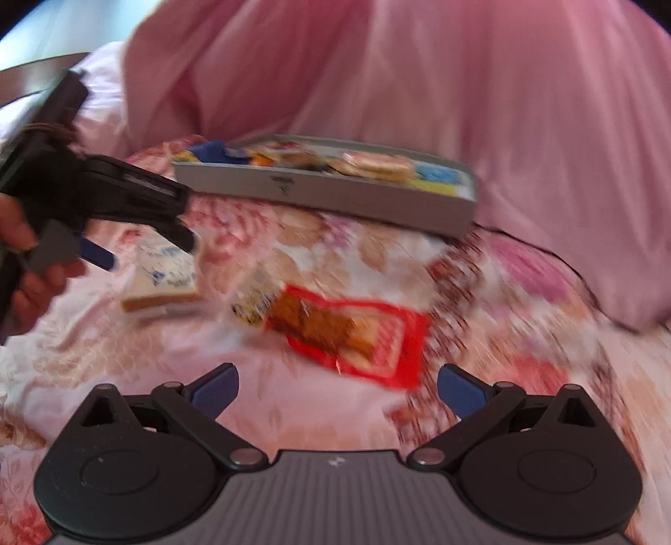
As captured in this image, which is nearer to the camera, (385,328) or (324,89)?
(385,328)

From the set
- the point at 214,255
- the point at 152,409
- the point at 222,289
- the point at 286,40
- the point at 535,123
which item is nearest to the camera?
the point at 152,409

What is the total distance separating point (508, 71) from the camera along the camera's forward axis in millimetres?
348

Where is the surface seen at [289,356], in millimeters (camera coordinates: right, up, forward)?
(-35, -47, 223)

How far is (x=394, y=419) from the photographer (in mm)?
182

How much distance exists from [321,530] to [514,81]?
0.564 m

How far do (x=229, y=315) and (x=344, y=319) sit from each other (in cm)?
9.1

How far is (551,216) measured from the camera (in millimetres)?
375

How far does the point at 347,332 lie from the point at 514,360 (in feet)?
0.469

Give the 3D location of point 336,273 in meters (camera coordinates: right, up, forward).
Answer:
(-0.002, 0.017, 0.290)

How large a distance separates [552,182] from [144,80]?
662mm

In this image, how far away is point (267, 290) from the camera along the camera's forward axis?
0.880ft

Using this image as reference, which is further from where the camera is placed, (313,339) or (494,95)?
(494,95)

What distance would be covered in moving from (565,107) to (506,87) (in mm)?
104

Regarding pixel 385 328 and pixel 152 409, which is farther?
pixel 385 328

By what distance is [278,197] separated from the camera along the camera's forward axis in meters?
0.292

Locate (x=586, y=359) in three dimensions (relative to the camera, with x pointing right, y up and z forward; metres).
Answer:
(0.211, -0.058, 0.198)

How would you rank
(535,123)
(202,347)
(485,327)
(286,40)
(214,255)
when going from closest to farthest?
(202,347)
(485,327)
(214,255)
(535,123)
(286,40)

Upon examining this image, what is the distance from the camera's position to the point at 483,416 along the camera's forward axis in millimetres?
69

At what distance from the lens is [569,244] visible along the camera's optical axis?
34.6 cm

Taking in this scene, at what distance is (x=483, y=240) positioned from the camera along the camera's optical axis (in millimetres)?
265

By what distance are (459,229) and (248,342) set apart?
196 millimetres

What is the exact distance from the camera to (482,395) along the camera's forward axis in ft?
0.293
